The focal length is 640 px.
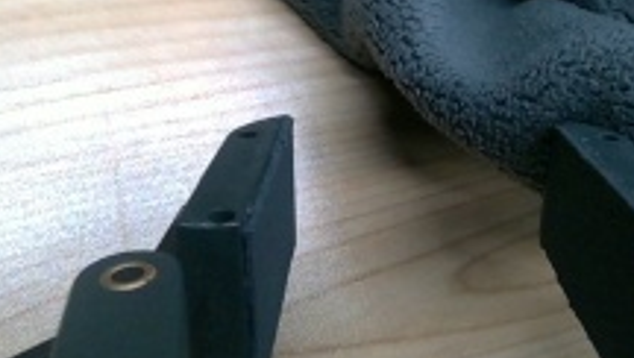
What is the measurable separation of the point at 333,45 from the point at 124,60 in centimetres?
4.8

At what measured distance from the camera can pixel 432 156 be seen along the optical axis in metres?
0.153

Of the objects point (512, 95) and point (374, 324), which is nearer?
point (512, 95)

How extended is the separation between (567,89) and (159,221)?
0.271 ft

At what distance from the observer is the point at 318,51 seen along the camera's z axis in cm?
15.6

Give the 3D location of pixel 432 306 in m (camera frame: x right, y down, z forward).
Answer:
(0.025, 0.027, 0.138)

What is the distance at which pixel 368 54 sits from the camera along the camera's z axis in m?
0.147

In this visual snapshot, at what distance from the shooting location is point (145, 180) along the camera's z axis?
0.135m

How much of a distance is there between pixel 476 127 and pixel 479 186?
0.055 meters

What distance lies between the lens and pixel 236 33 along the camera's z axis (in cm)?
15.2

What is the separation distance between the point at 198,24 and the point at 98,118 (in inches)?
1.28

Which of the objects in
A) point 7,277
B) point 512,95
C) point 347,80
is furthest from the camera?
point 347,80

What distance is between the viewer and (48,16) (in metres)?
0.143

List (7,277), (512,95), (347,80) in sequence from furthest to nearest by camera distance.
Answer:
(347,80) → (7,277) → (512,95)

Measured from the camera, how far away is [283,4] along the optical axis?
0.514ft

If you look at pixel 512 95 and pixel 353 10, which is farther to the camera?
pixel 353 10

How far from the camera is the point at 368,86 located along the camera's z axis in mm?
157

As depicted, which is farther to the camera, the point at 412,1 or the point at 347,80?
the point at 347,80

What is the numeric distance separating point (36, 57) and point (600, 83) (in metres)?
0.114

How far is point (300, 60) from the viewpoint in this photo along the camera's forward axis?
6.08 inches

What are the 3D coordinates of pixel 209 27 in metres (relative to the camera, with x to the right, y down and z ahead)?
(-0.025, -0.036, 0.151)

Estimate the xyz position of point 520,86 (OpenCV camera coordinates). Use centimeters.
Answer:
(3.2, -1.4, 9.6)
